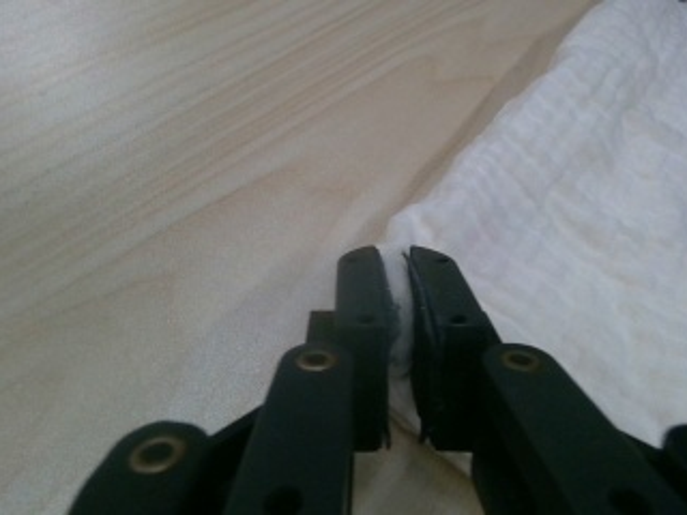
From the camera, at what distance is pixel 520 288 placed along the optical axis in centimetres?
10.2

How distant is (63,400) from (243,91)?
9.9 centimetres

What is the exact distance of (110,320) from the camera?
0.10 metres

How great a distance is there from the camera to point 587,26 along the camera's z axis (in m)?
0.17

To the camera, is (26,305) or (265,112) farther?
(265,112)

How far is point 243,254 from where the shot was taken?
118 mm

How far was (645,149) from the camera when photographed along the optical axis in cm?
15.0

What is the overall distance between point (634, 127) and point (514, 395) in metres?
0.14

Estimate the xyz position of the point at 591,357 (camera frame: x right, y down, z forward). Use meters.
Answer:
(0.051, 0.021, 0.096)

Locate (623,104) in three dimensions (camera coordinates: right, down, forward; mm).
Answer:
(96, -52, 157)

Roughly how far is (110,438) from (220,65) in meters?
0.11

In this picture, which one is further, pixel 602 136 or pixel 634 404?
pixel 602 136

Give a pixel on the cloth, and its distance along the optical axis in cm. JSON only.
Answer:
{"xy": [645, 215], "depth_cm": 12.8}

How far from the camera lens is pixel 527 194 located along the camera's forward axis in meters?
0.12

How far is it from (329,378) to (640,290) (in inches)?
3.30

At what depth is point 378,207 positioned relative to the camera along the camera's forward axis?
0.436ft

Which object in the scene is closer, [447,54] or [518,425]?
[518,425]

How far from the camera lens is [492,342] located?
0.07 m
